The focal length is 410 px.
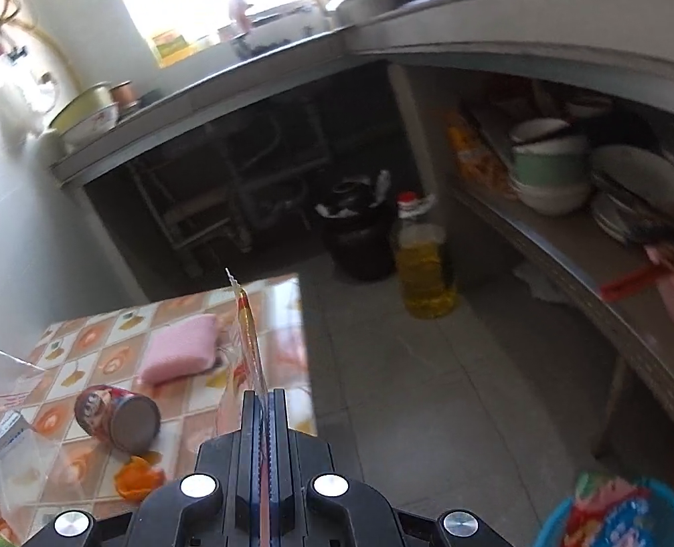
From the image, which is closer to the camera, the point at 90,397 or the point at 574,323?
the point at 90,397

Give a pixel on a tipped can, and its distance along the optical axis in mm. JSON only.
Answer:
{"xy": [118, 410], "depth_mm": 354}

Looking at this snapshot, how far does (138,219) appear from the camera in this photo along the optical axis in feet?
4.855

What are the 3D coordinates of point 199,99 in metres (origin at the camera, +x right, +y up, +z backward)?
(-0.365, 0.495, -1.034)

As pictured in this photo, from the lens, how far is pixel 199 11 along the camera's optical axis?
1.437 meters

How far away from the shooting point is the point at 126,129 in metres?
1.028

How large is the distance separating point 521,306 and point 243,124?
0.972 meters

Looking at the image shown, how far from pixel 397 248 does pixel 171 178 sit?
1019mm

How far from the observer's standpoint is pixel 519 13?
12.51 inches

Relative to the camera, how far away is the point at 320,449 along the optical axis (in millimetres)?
91

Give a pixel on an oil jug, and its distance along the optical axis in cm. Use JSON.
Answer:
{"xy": [423, 260], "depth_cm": 108.6}

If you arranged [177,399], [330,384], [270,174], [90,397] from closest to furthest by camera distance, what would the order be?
[90,397] < [177,399] < [330,384] < [270,174]

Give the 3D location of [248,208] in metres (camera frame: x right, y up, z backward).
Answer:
(-0.336, 0.253, -1.561)

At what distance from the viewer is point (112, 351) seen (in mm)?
566

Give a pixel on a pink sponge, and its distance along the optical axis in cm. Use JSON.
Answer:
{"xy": [182, 357], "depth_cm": 45.1}

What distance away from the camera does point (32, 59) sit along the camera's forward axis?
1.037 metres

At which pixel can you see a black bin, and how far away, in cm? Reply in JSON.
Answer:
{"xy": [359, 233], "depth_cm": 126.3}

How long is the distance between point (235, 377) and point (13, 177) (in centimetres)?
90.8

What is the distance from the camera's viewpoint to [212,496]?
68 mm

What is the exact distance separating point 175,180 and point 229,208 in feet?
0.860

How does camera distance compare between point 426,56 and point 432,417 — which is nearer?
point 426,56
